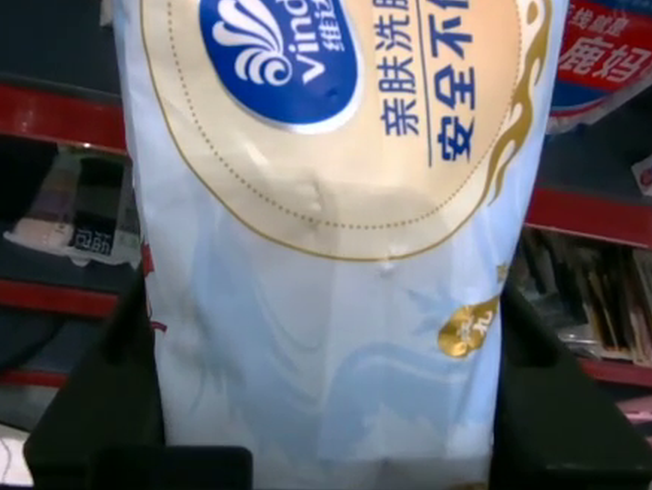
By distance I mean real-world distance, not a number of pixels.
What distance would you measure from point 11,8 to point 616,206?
1.909ft

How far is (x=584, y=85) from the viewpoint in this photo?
0.44 meters

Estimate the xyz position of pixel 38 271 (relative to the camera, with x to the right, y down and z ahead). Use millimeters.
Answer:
(-434, 40, 687)

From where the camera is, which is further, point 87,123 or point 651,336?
point 651,336

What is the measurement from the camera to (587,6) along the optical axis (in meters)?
0.38

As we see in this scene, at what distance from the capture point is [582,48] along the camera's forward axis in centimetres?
40.9

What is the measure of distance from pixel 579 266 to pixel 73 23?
0.95 m

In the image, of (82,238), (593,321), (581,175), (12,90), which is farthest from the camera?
(593,321)

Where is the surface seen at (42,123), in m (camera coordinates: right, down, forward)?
(-0.226, -0.097, 0.363)

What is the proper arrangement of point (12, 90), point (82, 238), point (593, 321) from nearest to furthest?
point (12, 90)
point (82, 238)
point (593, 321)

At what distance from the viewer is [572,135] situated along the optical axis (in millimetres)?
517

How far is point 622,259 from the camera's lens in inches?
41.30

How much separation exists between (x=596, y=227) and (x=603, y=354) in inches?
20.40

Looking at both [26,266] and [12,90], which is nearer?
[12,90]

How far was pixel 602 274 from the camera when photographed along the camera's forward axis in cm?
102.0

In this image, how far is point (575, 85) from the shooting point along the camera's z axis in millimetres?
436

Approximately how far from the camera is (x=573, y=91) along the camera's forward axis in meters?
0.44

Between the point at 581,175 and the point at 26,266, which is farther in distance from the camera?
the point at 26,266

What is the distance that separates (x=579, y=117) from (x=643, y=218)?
4.86 inches

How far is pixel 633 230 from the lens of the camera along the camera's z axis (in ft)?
1.69

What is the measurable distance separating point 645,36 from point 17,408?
1173 millimetres

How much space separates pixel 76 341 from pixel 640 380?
110.9 centimetres

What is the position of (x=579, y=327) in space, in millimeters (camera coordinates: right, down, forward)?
(432, 143, 898)
